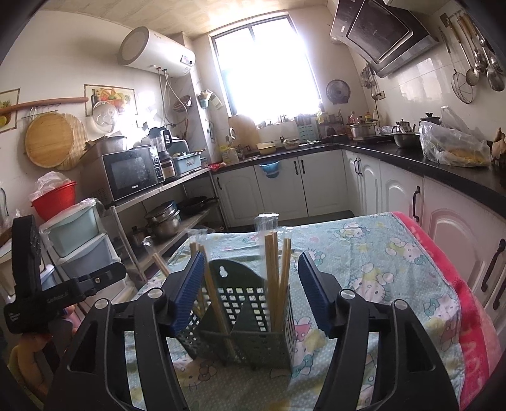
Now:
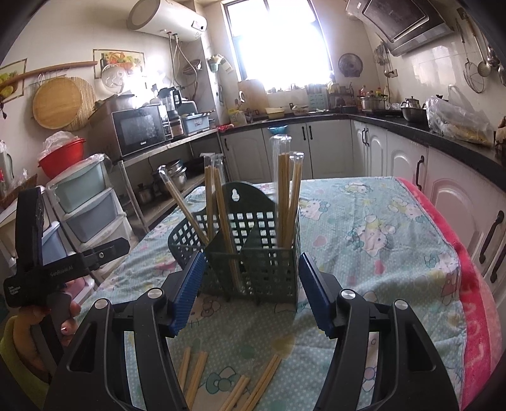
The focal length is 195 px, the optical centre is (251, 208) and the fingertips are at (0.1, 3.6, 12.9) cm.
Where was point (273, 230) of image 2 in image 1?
[265, 303]
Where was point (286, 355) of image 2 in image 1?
out of view
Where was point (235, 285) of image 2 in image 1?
[230, 352]
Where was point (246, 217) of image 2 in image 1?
[236, 291]
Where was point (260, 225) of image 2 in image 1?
[251, 299]
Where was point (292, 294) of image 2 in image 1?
[286, 361]
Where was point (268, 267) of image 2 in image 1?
[260, 345]
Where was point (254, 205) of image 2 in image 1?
[242, 281]
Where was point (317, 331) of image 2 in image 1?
[312, 394]
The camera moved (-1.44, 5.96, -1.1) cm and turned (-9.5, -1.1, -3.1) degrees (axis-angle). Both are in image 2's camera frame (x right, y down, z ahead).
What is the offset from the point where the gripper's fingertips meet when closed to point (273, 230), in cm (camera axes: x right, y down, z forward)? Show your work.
In image 1: (265, 303)
Lens distortion: too large to triangulate
Depth by eye ≈ 28.2 cm
Right of the camera ≈ 3.3 cm
Down from the camera ≈ 3.3 cm
From the fingertips = (right, down, depth) − fingertips = (3.3, 3.3, 28.2) − (0.1, 3.6, 12.9) = (3.2, -0.3, 15.3) cm
Between the fingers? no
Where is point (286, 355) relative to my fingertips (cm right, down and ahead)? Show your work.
In image 1: out of view, so can't triangulate
Depth by eye ≈ 18.0 cm
Right of the camera ≈ 4.2 cm
Down from the camera ≈ 17.6 cm
From the fingertips = (right, down, depth) − fingertips = (4.2, 17.6, 18.0) − (0.1, 3.6, 12.9) = (4.1, 14.0, 5.1) cm
Between the fingers? no
